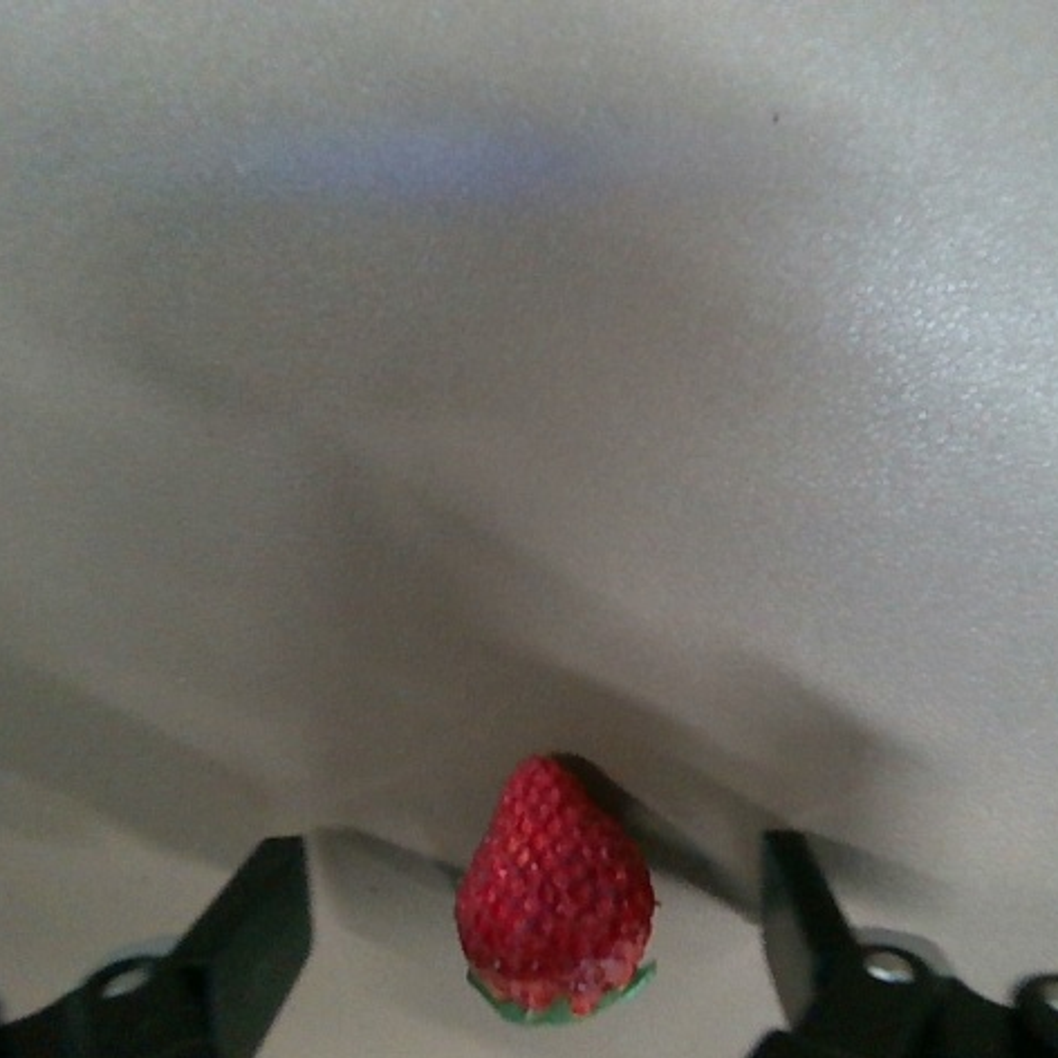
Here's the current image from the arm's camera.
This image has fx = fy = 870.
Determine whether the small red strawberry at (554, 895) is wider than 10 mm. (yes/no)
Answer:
yes
